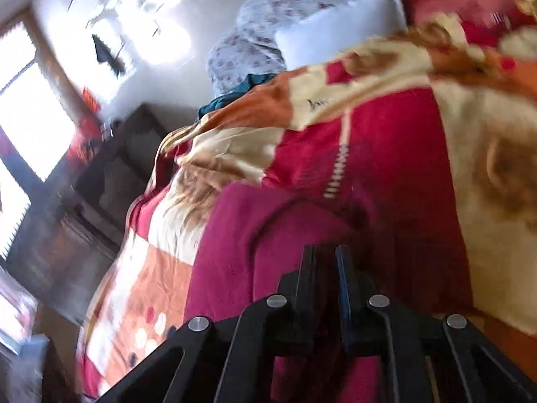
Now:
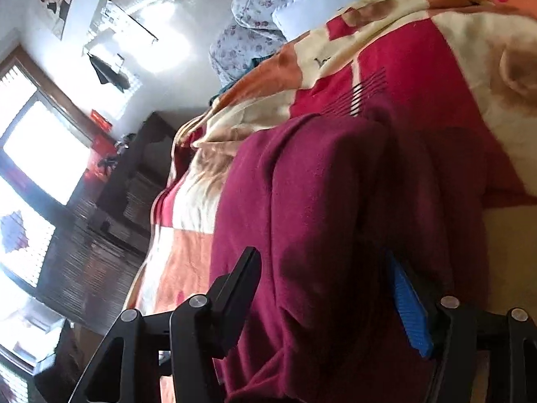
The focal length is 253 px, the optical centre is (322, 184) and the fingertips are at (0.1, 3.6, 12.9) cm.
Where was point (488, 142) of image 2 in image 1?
[455, 244]
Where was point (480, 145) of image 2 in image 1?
[446, 250]
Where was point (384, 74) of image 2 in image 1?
[372, 143]
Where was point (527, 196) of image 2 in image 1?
[474, 309]
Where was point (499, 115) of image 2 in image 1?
[473, 214]
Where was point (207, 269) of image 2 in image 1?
[180, 296]
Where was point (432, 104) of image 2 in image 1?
[413, 190]
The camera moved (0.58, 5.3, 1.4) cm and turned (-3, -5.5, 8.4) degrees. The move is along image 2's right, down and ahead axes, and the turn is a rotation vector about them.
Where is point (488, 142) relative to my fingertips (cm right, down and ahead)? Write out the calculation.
Same point in image 1: (455, 244)
Lens distortion: too large to triangulate
Depth by eye ≈ 15.5 cm
Right of the camera ≈ 12.2 cm
Down from the camera ≈ -3.1 cm
Offset = (right, down, depth) - fingertips = (12.2, -3.1, 15.5) - (0.1, 3.6, 12.9) = (12.1, -6.7, 2.6) cm
Between the fingers? no
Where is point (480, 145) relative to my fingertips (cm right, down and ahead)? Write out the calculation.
Same point in image 1: (446, 250)
Lens distortion: too large to triangulate
Depth by eye ≈ 14.0 cm
Right of the camera ≈ 10.3 cm
Down from the camera ≈ -2.6 cm
Offset = (right, down, depth) - fingertips = (10.3, -2.6, 14.0) - (0.1, 3.6, 12.9) = (10.2, -6.2, 1.1) cm
Between the fingers? no
